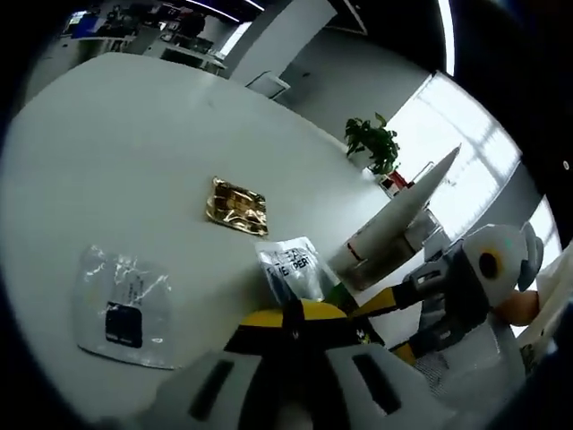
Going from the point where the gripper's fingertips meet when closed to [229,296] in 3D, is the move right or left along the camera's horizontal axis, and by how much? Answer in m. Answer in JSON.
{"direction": "left", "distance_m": 0.038}

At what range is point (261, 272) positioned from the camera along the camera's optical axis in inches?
5.66

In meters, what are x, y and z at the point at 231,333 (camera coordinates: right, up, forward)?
(-0.036, -0.073, 0.094)

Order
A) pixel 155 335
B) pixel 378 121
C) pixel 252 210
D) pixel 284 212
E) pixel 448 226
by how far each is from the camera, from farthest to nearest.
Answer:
pixel 378 121 → pixel 448 226 → pixel 284 212 → pixel 252 210 → pixel 155 335

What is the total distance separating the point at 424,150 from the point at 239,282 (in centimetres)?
262.5

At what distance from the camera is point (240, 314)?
0.108m

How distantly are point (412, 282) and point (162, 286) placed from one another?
0.203m

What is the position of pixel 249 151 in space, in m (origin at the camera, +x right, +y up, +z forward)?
(-0.065, 0.098, 0.283)

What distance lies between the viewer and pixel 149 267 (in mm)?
89

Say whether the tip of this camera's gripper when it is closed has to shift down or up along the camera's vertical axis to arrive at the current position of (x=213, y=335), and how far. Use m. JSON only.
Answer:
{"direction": "down", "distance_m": 0.020}

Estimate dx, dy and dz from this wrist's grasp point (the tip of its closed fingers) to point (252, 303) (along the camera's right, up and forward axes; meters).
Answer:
(-0.024, -0.011, -0.005)

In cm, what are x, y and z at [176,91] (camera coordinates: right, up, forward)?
(-24.9, 26.7, 29.2)

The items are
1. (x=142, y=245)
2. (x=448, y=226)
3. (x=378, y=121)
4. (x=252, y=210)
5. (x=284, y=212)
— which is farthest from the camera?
(x=378, y=121)

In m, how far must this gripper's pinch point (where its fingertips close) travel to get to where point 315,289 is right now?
0.044

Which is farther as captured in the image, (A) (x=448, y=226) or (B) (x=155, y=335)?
(A) (x=448, y=226)

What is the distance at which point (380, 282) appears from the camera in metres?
0.247

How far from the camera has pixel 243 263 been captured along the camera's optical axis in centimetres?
13.9

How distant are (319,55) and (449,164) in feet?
12.049

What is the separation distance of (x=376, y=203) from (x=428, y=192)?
0.521m

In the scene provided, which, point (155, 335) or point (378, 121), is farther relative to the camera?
point (378, 121)

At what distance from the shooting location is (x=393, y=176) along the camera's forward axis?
1.492 m

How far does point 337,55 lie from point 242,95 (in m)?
3.005

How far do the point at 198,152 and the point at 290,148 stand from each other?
0.891 feet

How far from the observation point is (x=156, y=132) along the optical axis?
17.3cm

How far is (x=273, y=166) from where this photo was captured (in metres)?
0.301

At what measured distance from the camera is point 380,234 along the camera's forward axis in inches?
6.68

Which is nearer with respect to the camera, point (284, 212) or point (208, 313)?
point (208, 313)
